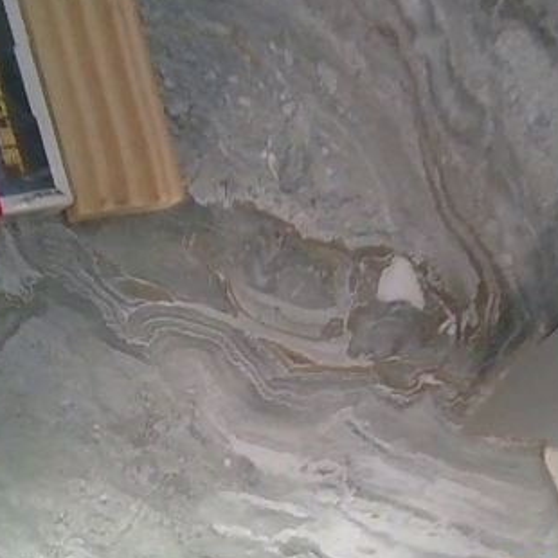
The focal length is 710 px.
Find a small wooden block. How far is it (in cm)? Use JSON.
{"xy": [89, 44], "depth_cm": 18.1}
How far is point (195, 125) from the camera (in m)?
0.213
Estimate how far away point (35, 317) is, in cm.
18.5
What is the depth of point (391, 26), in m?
0.259
